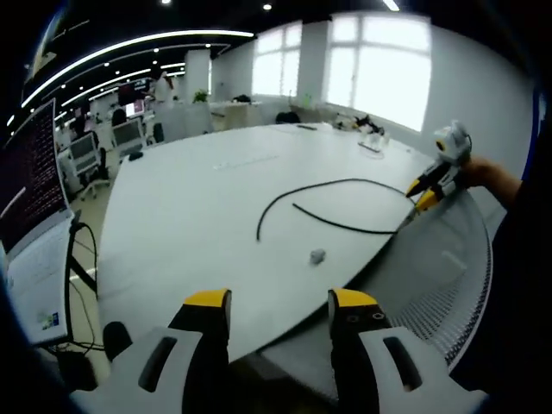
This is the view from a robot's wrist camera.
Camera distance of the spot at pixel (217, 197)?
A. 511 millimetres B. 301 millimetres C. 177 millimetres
A
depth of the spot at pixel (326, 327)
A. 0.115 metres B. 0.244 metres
B
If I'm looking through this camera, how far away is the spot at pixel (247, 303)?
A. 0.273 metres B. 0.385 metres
A
